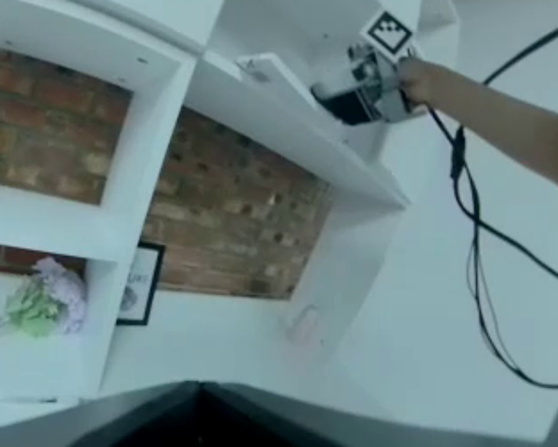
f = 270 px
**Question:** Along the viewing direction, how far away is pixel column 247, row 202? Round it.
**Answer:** It's about 78 centimetres away.

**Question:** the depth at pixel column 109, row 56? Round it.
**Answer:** Estimated at 27 centimetres.

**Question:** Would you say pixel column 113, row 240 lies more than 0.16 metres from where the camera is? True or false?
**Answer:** true

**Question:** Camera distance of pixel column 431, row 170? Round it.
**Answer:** It's 77 centimetres away.

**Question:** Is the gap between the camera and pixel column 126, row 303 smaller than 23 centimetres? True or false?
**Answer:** false

